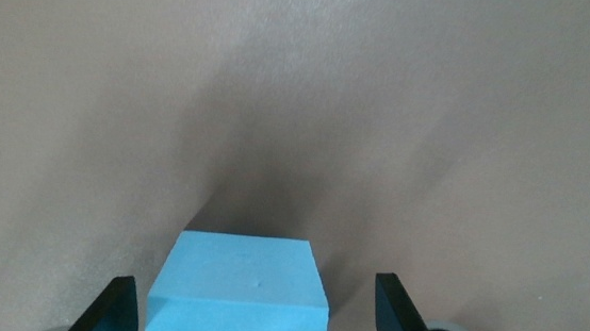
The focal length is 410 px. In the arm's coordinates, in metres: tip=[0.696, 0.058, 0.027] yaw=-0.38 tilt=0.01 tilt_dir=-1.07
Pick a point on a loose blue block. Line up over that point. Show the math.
Loose blue block: pixel (240, 302)
Spot straight below the gripper: (256, 282)
Offset right in the image: about -0.003 m
Offset up in the image: about 0.008 m (measured parallel to the ground, though from here the point appears below the landing spot)
Image right, in the arm's axes = (cos(yaw), sin(yaw)) = (cos(-0.38), sin(-0.38)) = (0.929, -0.371)
Image up, in the arm's axes = (-sin(yaw), cos(yaw)) = (0.371, 0.929)
Move = offset right * image right + offset up * image up = -0.003 * (0.929, -0.371) + 0.008 * (0.371, 0.929) = (0.000, 0.009) m
New position = tip + move = (0.696, 0.058) + (0.000, 0.009) = (0.696, 0.067) m
Length of the move = sqrt(0.000^2 + 0.009^2) = 0.009 m
Lined up already (within 0.02 m)? 0.009 < 0.02, so yes
